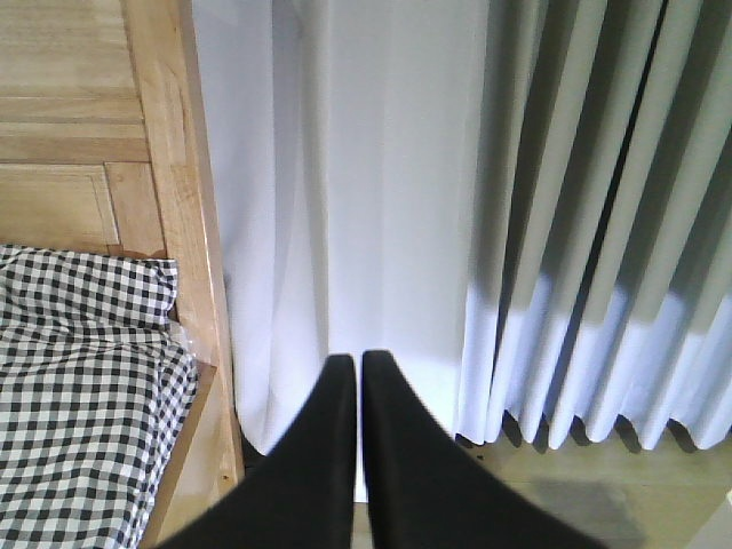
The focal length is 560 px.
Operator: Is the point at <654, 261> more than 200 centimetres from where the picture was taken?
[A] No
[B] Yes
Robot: [A] No
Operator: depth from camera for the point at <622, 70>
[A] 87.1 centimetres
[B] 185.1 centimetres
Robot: [A] 87.1 centimetres
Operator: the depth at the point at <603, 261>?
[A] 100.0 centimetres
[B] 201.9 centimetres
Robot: [A] 100.0 centimetres
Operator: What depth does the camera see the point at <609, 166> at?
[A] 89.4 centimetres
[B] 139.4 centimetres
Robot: [A] 89.4 centimetres
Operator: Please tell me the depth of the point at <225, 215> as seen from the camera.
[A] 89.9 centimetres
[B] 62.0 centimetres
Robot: [A] 89.9 centimetres
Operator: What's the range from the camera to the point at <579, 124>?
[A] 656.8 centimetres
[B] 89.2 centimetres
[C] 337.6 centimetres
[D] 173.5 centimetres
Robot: [B] 89.2 centimetres
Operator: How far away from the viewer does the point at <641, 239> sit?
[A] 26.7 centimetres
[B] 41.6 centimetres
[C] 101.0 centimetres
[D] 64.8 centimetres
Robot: [C] 101.0 centimetres
